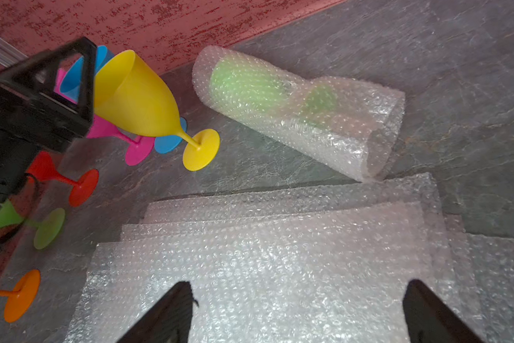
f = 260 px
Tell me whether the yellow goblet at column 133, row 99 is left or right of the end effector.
Left.

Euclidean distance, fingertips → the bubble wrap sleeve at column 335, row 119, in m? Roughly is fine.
Approximately 0.20m.

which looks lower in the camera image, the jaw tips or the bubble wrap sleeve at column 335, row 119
The jaw tips.

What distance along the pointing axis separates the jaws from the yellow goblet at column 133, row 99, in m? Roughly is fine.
Approximately 0.24m.

